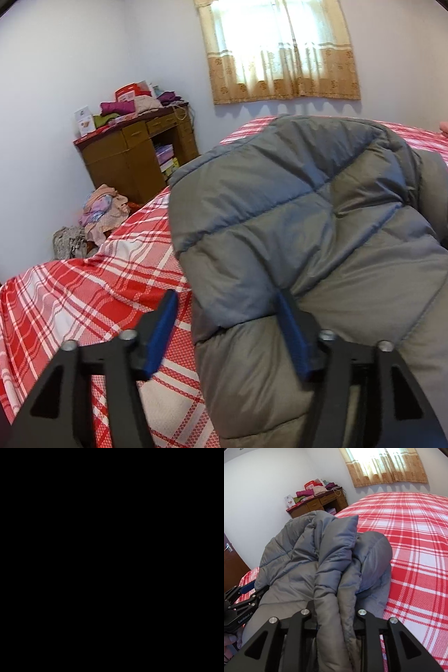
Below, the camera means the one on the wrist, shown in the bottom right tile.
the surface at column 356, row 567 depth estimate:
0.10 metres
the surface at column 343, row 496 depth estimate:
1.98 metres
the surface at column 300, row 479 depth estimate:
1.71 metres
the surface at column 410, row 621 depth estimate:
0.10 metres
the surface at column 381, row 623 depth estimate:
0.06 metres
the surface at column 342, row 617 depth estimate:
0.07 metres
